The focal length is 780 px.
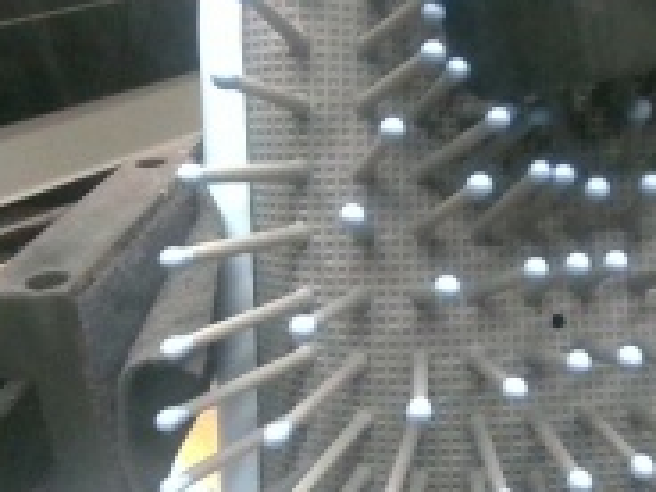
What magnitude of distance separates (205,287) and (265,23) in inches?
1.16

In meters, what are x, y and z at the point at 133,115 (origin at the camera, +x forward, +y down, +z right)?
(1.810, -0.284, -0.408)

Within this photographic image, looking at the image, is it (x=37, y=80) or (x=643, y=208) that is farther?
(x=37, y=80)

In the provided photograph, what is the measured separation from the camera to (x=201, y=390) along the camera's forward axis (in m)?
0.087

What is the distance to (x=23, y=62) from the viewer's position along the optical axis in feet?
5.831

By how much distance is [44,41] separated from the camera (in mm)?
1788

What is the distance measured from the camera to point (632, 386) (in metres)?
0.084

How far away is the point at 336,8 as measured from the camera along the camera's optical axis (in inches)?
3.33

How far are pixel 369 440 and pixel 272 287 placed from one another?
2.1cm

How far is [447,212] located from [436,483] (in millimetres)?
31

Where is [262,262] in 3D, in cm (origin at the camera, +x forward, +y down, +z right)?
(9.0, 0.2, -0.7)

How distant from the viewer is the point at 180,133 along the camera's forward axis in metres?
1.876

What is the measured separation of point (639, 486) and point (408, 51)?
0.056 m

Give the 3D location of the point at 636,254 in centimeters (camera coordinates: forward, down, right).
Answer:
(8.2, 0.1, 3.4)

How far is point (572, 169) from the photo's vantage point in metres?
0.081

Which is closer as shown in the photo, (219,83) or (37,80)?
(219,83)

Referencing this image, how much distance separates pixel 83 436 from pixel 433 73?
4.9cm

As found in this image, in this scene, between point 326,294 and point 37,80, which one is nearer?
point 326,294

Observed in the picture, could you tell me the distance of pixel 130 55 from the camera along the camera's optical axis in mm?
1893

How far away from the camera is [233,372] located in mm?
90
